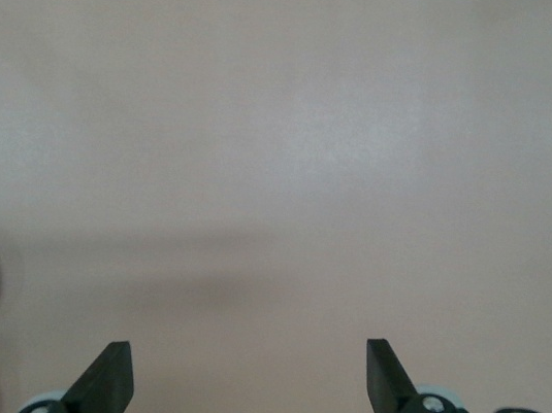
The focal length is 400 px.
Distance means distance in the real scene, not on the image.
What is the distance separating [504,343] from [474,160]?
0.30m

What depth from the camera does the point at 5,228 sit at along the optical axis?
63.8 cm

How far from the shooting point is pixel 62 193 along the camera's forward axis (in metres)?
0.63

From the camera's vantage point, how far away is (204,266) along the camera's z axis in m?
0.64

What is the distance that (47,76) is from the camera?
61.7 centimetres

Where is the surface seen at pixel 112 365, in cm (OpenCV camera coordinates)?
(-5.4, 5.3, 13.3)

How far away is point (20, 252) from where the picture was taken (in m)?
0.64

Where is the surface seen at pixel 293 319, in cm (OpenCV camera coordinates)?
(2.8, 18.2, 64.4)

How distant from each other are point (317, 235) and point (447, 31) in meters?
0.37

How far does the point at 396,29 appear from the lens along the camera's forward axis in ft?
1.98

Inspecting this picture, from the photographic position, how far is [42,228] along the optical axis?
0.64 m

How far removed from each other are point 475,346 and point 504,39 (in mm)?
486

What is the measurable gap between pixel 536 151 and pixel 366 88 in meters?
0.28

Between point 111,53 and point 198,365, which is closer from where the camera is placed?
point 111,53

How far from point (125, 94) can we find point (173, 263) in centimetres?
27.6

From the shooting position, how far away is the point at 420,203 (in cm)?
62.6

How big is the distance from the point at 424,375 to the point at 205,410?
362 mm

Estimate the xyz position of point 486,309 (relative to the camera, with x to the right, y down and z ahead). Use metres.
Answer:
(0.338, 0.166, 0.638)

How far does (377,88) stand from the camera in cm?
61.2
